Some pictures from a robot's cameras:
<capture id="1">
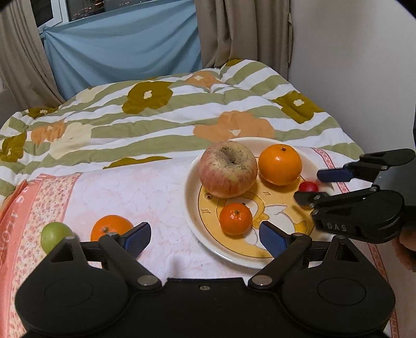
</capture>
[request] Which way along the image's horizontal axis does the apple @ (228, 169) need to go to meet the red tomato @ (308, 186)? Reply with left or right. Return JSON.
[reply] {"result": "right"}
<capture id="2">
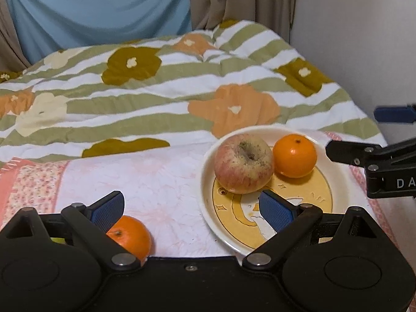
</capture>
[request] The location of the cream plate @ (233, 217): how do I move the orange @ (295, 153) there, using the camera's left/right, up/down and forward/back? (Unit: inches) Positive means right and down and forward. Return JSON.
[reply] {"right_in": -3.1, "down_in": 2.9, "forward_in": -0.3}
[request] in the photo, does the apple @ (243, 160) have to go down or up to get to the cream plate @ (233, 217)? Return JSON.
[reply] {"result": "down"}
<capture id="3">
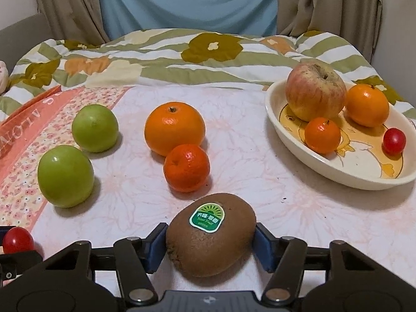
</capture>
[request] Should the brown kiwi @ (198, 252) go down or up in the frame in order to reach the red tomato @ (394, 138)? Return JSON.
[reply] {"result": "up"}
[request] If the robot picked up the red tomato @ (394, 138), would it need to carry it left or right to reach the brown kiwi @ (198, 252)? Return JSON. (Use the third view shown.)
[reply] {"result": "left"}
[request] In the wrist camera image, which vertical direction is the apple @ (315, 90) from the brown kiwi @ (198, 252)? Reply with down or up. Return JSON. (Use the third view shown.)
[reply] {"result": "up"}
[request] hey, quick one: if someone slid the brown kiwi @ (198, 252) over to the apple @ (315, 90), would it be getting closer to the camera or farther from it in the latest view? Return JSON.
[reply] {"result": "farther"}
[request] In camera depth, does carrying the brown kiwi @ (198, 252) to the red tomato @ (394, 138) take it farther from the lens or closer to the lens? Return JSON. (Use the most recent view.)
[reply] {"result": "farther"}
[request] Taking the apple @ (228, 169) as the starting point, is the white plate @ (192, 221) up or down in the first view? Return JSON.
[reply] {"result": "down"}
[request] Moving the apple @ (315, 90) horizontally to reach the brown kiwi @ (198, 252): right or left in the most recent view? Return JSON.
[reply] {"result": "left"}
